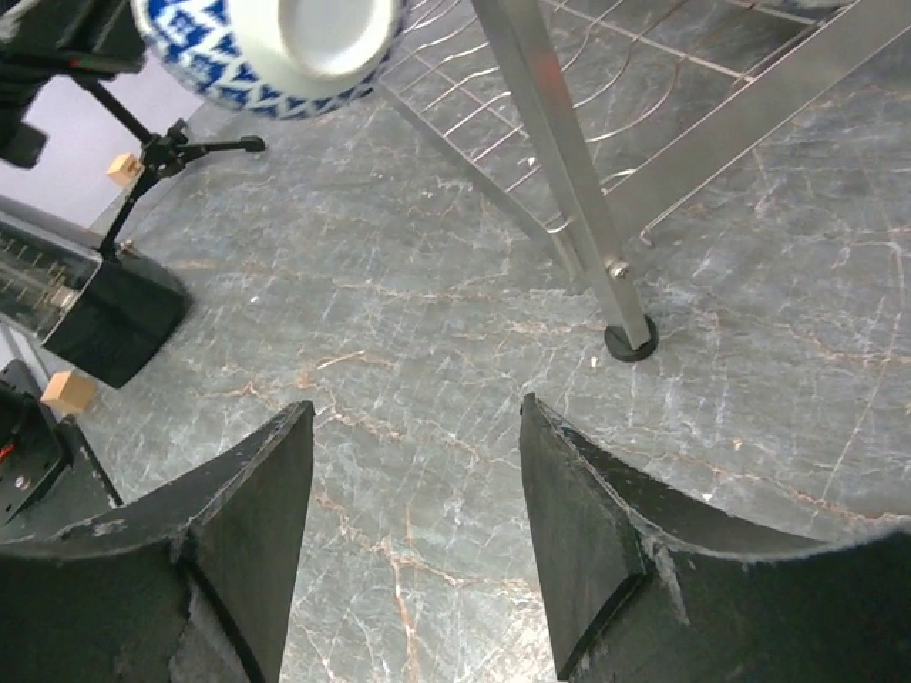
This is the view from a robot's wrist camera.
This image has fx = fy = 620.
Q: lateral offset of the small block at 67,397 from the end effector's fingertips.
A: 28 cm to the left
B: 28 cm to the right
A: 28 cm to the left
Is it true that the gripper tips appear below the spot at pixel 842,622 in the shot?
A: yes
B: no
B: no
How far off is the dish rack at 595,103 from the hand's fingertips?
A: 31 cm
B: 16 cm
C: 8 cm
A: 31 cm
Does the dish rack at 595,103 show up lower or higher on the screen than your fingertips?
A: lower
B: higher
B: higher
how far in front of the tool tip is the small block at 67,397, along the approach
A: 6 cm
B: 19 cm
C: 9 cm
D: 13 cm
B: 19 cm
